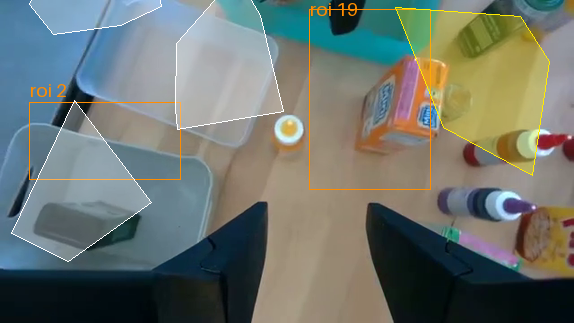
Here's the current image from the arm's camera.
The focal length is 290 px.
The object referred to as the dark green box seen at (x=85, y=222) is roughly 92 mm long.
